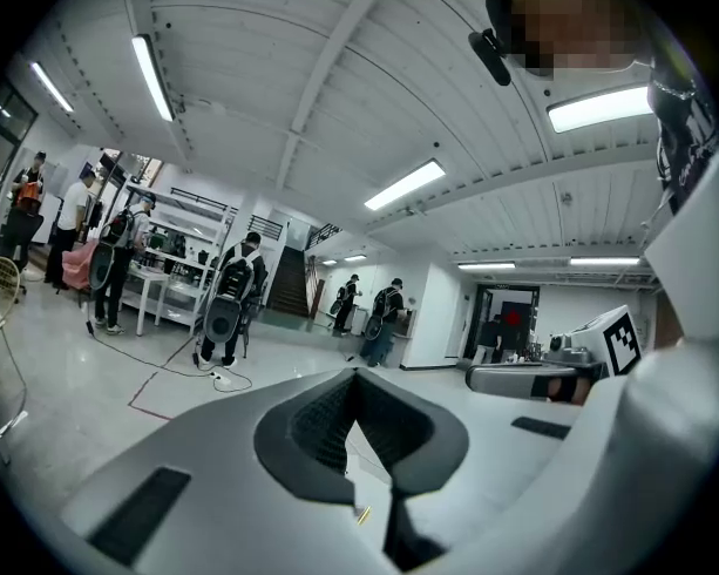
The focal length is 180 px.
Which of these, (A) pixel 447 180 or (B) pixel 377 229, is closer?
(A) pixel 447 180

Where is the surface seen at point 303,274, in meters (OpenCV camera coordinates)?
(-1.704, -0.408, 5.179)

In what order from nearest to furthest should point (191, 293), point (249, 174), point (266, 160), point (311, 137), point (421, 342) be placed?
point (311, 137)
point (191, 293)
point (266, 160)
point (249, 174)
point (421, 342)

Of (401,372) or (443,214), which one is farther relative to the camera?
(401,372)

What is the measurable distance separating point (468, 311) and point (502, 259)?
213.9 centimetres

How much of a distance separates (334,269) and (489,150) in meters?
5.462

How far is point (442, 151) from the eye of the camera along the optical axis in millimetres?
1541

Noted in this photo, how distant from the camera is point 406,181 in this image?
5.389 feet

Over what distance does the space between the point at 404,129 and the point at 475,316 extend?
525.3 centimetres

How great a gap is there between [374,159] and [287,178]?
168.6 cm

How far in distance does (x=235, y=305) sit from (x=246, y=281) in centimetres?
27.0

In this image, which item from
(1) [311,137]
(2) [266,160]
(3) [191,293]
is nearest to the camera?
(1) [311,137]

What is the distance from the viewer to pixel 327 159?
6.844 feet

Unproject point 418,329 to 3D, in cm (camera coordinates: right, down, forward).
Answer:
(124.9, 88.9, 362.8)

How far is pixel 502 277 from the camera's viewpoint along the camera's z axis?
3.880 m

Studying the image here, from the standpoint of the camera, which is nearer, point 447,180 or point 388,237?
point 447,180

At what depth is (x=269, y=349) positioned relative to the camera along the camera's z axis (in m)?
2.642

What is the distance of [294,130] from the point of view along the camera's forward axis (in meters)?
1.439

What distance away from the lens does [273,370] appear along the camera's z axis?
79.74 inches

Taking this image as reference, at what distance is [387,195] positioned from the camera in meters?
1.955

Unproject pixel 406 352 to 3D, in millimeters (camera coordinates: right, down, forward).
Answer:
(999, 1385, 3584)

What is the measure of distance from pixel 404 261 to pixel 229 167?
4.285 metres

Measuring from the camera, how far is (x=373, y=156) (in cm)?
189.5
